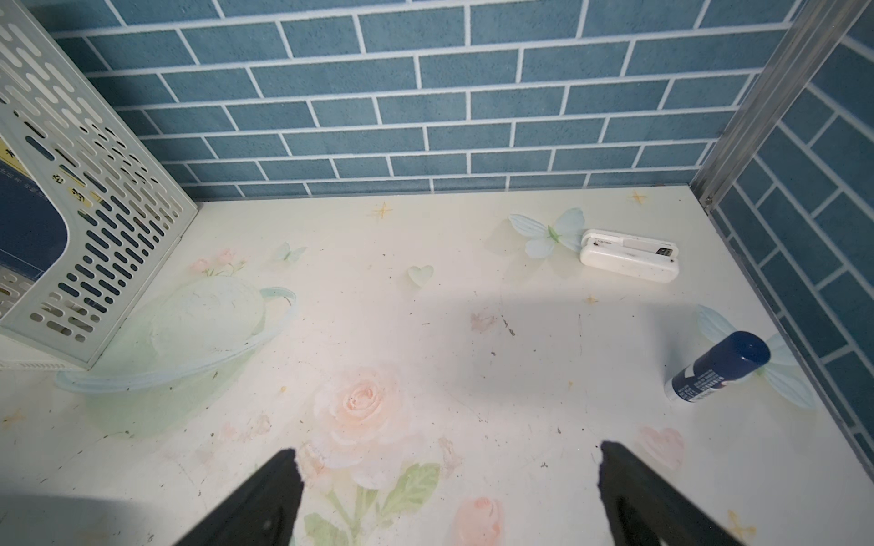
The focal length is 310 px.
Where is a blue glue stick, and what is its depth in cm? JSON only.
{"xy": [739, 355], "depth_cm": 22.4}
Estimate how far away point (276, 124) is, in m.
0.45
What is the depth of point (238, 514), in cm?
6.9
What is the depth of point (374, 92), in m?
0.41
